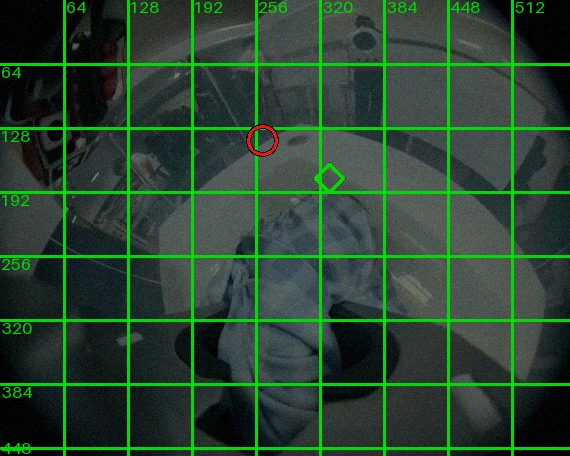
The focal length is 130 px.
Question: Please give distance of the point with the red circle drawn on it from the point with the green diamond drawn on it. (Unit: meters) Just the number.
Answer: 0.329

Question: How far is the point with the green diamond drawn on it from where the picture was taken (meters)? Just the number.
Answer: 0.236

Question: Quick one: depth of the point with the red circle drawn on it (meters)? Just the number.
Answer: 0.418

